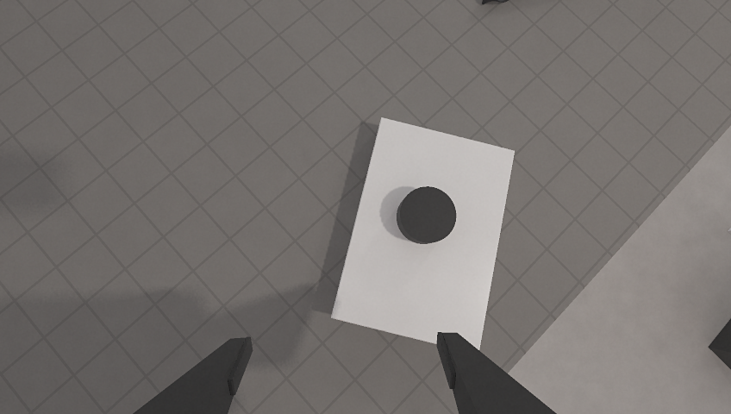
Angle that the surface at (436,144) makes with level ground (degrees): 0°
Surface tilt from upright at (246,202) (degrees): 90°
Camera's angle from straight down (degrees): 9°
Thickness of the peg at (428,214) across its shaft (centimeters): 2.9 cm
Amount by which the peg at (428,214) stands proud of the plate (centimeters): 1.3 cm
